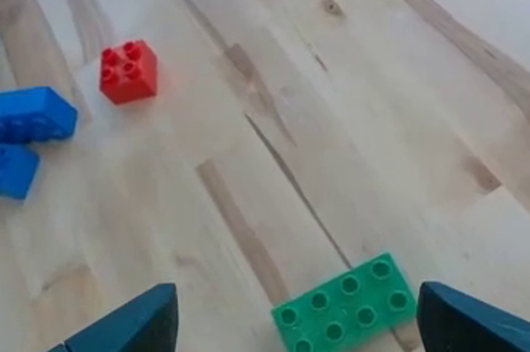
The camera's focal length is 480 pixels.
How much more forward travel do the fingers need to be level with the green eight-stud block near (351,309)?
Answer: 3.8 inches
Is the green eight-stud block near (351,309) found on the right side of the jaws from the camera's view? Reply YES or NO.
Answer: YES
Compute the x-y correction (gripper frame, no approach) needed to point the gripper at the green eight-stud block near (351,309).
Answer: right: 1.1 inches, then down: 2.2 inches
